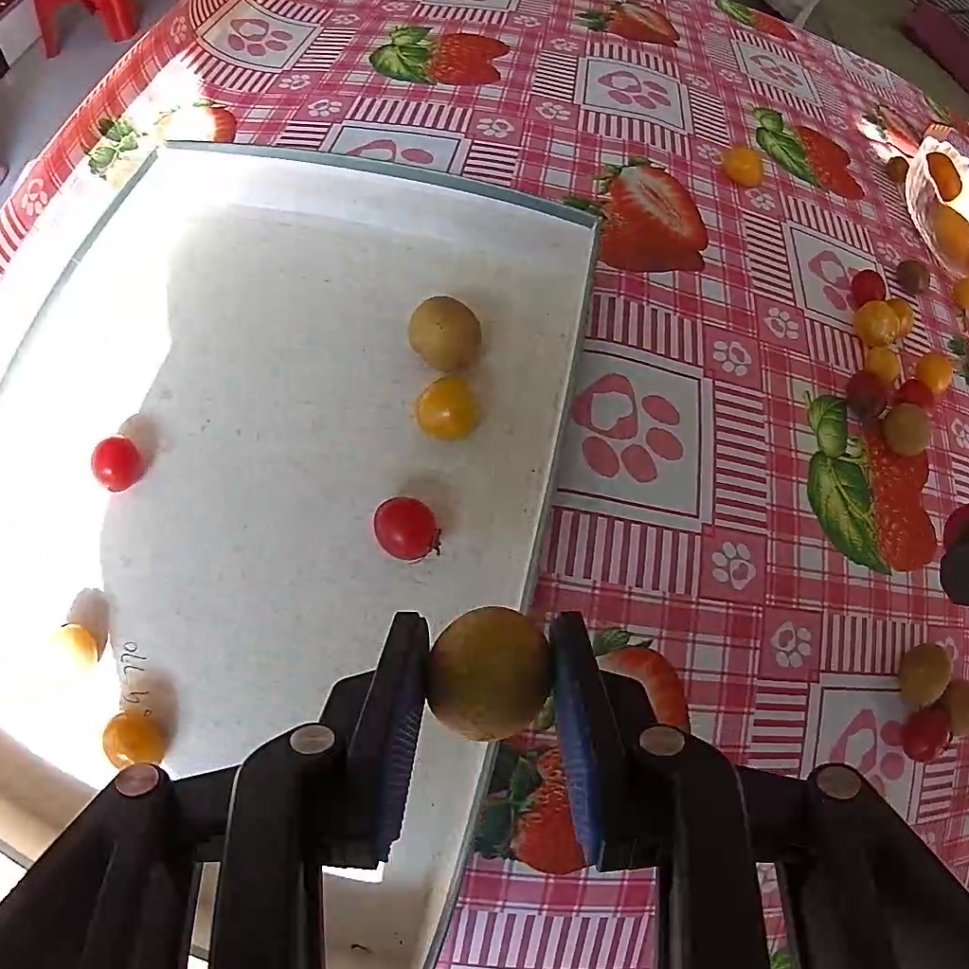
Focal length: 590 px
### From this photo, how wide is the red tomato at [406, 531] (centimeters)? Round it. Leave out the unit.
2

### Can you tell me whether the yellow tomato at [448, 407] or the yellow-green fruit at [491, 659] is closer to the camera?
yellow-green fruit

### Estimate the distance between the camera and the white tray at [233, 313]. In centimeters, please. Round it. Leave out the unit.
22

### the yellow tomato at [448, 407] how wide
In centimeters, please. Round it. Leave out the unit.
2

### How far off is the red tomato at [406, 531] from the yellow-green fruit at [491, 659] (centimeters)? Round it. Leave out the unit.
8

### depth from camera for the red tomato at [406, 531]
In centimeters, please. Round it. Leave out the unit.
18

